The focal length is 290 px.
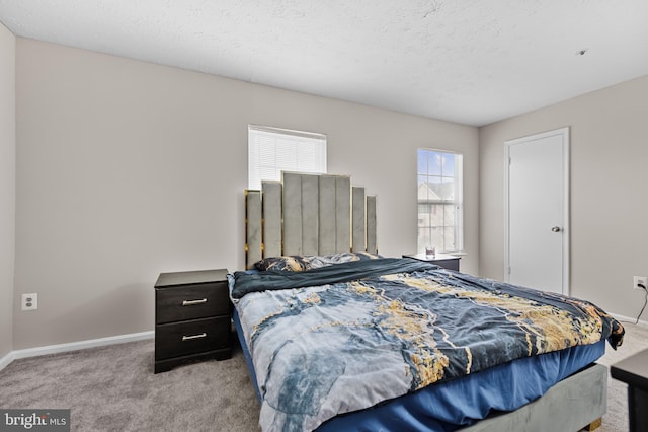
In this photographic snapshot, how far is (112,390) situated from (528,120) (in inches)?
202

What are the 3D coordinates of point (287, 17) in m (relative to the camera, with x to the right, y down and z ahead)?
(-0.26, -1.39, 2.05)

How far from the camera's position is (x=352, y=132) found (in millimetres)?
3557

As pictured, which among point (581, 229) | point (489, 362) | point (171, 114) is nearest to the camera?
point (489, 362)

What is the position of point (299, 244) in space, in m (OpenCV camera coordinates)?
(-0.26, 0.30, 3.01)

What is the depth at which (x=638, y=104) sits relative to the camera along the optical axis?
9.68 ft

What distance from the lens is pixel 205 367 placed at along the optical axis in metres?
2.13

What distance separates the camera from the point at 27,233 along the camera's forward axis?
2.29 m

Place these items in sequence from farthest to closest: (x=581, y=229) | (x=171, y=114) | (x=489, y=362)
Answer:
(x=581, y=229) → (x=171, y=114) → (x=489, y=362)

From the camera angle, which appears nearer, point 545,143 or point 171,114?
point 171,114

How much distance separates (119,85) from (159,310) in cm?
196

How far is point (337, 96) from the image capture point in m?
3.39

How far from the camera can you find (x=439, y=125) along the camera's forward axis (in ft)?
13.8

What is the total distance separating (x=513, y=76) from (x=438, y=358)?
9.92 ft

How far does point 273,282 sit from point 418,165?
9.35 feet

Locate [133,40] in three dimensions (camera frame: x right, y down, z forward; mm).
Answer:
(-1504, -1384, 2305)

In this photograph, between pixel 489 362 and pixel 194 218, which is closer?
pixel 489 362

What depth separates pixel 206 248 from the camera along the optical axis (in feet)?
9.25

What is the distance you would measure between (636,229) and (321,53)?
3.58m

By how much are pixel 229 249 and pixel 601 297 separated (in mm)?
4042

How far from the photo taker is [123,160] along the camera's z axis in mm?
2551

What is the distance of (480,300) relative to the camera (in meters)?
1.76

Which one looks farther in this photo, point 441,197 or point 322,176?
point 441,197
